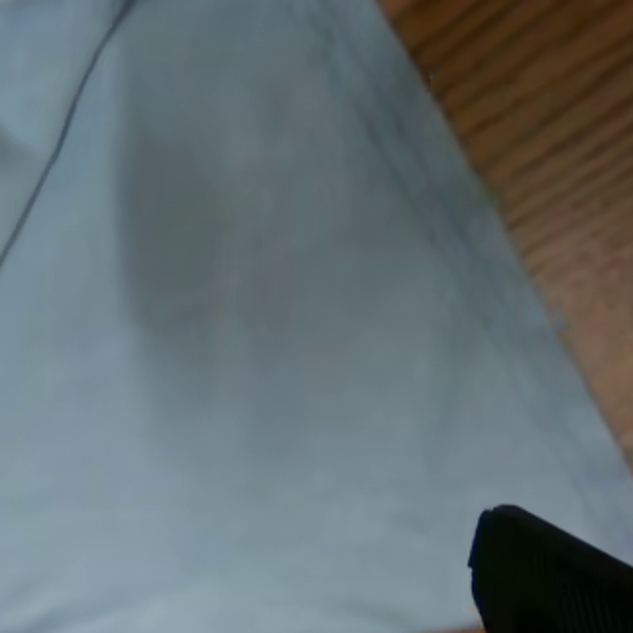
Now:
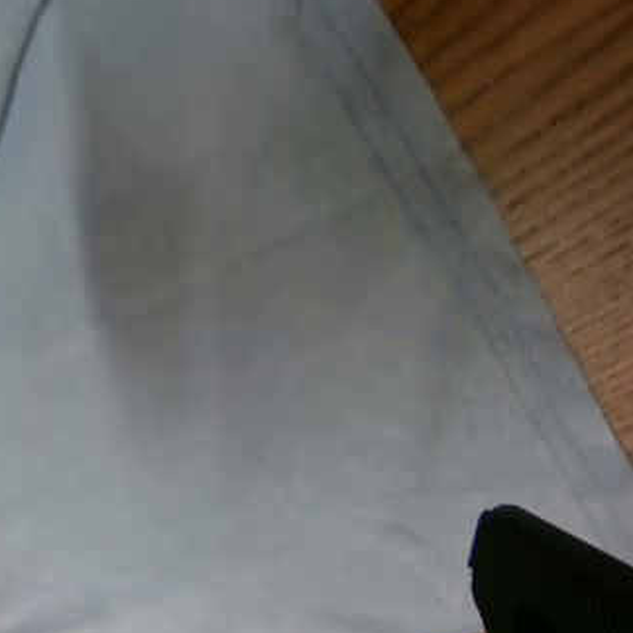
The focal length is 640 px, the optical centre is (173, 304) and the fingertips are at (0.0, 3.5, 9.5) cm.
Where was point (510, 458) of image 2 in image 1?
[513, 454]
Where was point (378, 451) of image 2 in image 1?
[390, 448]
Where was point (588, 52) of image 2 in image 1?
[585, 89]
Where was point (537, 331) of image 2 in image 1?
[539, 336]
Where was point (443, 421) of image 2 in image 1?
[452, 420]
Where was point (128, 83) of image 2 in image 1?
[176, 108]
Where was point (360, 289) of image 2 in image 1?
[377, 295]
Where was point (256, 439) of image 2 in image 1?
[275, 434]
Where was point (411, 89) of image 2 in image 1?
[426, 117]
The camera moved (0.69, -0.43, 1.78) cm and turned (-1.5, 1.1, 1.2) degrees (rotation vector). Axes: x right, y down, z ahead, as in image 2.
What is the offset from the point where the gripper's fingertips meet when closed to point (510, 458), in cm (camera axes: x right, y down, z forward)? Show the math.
Same point in image 1: (513, 454)
Lens distortion: small
Without the rotation = (513, 454) rotated by (1.5, -1.1, -1.2) degrees = (498, 428)
Shift in y = 428 - 458 = -30 px
Pixels from centre = 428 - 304 = 124 px
Depth = (focal length * move down - pixels from centre * move ahead) / shift = (640 * (-0.43) - 124 * 1.78) / (-30) = (-275.2 - 220.72) / (-30) = -495.92 / (-30) = 16.5 cm
Right of the camera = (x - centre x) * depth / focal length = (510 - 173) * 16.5 / 640 = 8.7 cm
Down from the camera = (y - centre y) * depth / focal length = (458 - 304) * 16.5 / 640 = 4.0 cm
Offset = (right, down, depth) - fingertips = (8.7, 4.0, 16.5) - (0.0, 3.5, 9.5) = (8.7, 0.5, 7.0) cm
Between the fingers? no
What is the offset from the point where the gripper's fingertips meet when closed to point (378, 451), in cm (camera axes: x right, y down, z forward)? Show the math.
Same point in image 1: (390, 448)
Lens distortion: small
Without the rotation = (390, 448) rotated by (1.5, -1.1, -1.2) degrees = (378, 425)
Shift in y = 425 - 451 = -26 px
Pixels from centre = 425 - 304 = 121 px
Depth = (focal length * move down - pixels from centre * move ahead) / shift = (640 * (-0.43) - 121 * 1.78) / (-26) = (-275.2 - 215.38) / (-26) = -490.58 / (-26) = 18.9 cm
Right of the camera = (x - centre x) * depth / focal length = (378 - 173) * 18.9 / 640 = 6.1 cm
Down from the camera = (y - centre y) * depth / focal length = (451 - 304) * 18.9 / 640 = 4.3 cm
Offset = (right, down, depth) - fingertips = (6.1, 4.3, 18.9) - (0.0, 3.5, 9.5) = (6.1, 0.8, 9.4) cm
Between the fingers? no
